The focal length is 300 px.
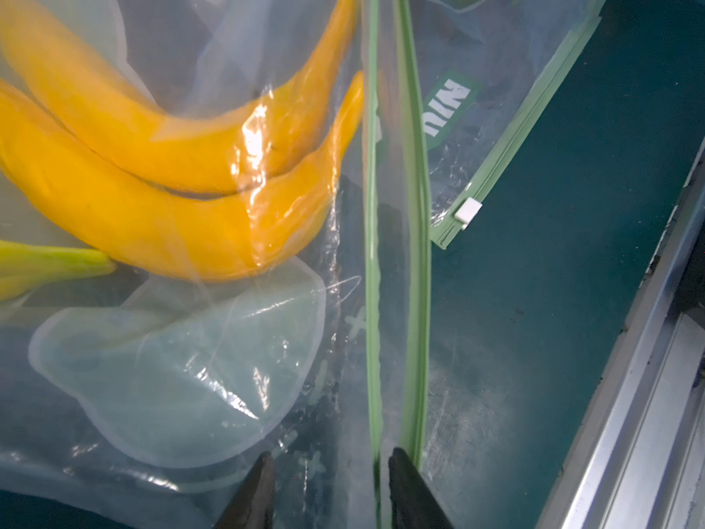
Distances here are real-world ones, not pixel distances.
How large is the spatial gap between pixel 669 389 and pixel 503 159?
0.162 meters

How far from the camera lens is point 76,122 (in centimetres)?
10.5

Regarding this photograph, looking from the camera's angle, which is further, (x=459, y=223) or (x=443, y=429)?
(x=459, y=223)

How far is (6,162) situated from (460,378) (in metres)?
0.208

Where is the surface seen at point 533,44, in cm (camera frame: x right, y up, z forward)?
(14.5, 16.6, 25.5)

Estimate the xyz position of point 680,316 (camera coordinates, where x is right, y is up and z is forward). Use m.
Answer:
(0.211, -0.032, 0.204)

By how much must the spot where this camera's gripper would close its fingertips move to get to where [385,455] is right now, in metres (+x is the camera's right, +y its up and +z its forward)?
(0.021, -0.030, 0.044)

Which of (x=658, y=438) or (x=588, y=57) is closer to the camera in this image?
(x=658, y=438)

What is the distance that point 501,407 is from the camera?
157 millimetres

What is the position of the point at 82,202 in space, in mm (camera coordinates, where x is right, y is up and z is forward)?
(-98, 21, 102)

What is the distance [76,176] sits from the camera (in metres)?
0.102

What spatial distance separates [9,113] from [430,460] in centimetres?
21.6

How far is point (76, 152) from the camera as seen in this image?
4.08 inches

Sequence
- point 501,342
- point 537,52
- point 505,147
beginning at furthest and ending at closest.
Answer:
point 537,52 → point 505,147 → point 501,342

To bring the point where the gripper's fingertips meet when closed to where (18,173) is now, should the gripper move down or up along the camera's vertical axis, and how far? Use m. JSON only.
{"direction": "up", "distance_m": 0.084}

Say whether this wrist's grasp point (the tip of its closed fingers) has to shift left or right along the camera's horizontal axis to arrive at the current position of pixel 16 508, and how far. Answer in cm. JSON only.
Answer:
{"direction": "left", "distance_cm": 12.3}

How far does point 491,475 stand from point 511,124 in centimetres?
20.8

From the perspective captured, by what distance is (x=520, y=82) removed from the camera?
237 mm

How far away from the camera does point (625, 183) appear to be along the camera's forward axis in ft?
0.760

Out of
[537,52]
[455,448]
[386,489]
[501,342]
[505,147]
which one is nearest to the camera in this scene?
[386,489]

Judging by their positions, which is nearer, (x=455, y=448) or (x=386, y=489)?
(x=386, y=489)

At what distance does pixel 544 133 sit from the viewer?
227mm

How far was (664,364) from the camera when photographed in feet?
0.623

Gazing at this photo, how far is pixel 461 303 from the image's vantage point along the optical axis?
16.9 cm

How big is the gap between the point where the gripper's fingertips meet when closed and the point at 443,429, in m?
0.076

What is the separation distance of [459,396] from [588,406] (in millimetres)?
78

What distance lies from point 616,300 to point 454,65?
0.183m
